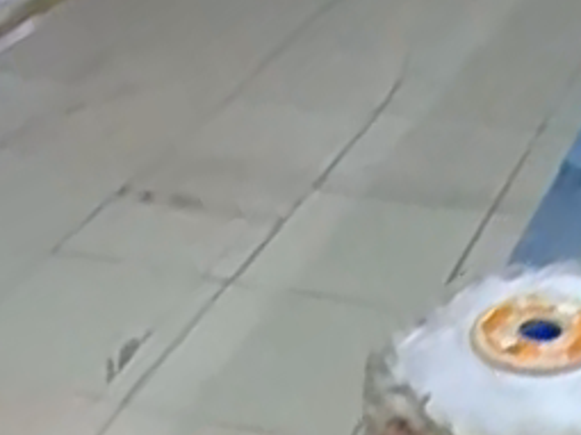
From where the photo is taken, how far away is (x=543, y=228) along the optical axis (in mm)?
1154

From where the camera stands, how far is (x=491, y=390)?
32.82 inches

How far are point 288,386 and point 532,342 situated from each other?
1.285 m

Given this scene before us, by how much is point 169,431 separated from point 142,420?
0.072 meters

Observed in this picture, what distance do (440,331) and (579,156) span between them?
0.367m

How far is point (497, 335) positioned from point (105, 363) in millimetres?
1522

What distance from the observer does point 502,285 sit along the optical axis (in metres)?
0.946

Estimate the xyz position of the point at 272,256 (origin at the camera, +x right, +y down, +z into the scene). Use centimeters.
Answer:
(-3.5, 7.5, 258.3)

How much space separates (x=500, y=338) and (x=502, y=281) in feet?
0.281

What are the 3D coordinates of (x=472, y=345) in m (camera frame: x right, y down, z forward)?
(0.121, 0.085, 0.879)

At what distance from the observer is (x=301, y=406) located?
208.2cm

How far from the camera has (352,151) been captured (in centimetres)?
278.5

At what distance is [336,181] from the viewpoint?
269.7cm

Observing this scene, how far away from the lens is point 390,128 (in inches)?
114.73

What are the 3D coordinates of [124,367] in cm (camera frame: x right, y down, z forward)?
(-28.5, 25.9, 229.9)

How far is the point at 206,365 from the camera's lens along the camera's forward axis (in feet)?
7.384
